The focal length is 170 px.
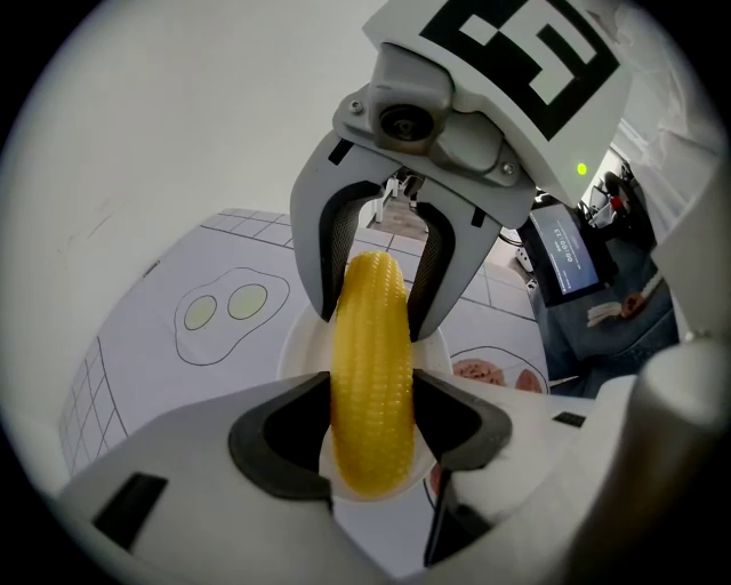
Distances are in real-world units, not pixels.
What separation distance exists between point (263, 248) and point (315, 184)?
18.2 centimetres

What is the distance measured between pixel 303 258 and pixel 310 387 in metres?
0.071

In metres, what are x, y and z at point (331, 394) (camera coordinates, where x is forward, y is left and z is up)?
(0.081, 0.018, -0.055)

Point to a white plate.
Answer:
[300,342]

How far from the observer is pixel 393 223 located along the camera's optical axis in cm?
165.6

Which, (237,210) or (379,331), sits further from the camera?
(237,210)

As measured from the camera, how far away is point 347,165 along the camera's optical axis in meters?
0.074

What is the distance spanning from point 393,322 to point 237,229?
12.25 inches

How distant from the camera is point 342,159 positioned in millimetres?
74

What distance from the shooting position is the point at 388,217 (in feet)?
5.624

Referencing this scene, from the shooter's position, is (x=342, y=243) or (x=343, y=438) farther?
(x=342, y=243)

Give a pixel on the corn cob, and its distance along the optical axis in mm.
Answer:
[371, 367], 82 mm

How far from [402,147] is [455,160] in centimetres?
2.4

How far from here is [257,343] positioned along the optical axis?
0.133 m

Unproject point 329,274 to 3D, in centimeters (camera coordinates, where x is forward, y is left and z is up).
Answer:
(10.7, 2.3, 1.0)

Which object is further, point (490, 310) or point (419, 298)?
point (490, 310)

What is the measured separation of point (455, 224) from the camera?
7.9 centimetres

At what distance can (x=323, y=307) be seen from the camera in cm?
11.7

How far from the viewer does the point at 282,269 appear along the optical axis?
0.640ft
